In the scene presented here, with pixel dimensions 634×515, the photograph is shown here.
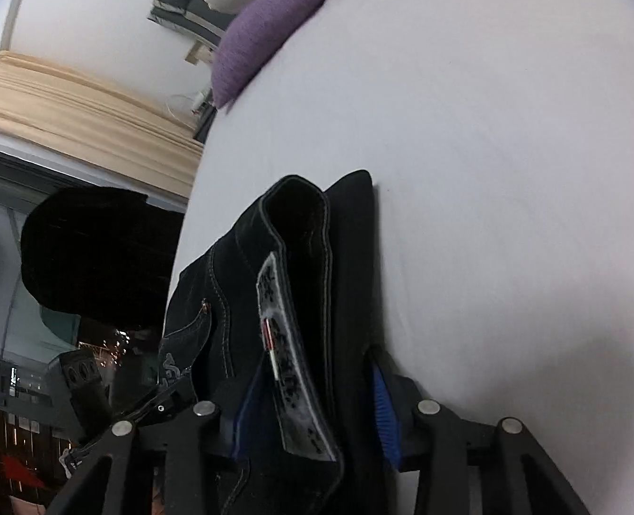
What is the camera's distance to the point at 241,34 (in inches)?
18.06

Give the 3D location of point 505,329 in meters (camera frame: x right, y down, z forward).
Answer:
(0.068, 0.025, 0.086)

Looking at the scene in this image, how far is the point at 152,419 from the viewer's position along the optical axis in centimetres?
17.4

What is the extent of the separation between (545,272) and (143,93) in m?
2.257

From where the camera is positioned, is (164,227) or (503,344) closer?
(503,344)

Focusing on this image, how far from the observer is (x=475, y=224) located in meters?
0.109

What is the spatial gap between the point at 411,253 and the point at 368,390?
0.065m

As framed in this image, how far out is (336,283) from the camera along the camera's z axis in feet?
0.419

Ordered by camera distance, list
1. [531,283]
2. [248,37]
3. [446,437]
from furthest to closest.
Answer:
1. [248,37]
2. [531,283]
3. [446,437]

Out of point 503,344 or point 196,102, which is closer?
point 503,344

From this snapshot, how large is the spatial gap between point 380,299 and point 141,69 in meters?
2.141

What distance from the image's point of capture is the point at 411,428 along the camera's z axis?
69mm

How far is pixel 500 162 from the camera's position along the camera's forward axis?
0.349 ft

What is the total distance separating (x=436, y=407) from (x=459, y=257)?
63 mm

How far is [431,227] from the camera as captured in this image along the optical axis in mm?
126

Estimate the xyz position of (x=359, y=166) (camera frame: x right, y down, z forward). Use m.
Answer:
(0.027, -0.059, 0.180)

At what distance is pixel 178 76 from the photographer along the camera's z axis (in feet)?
4.925
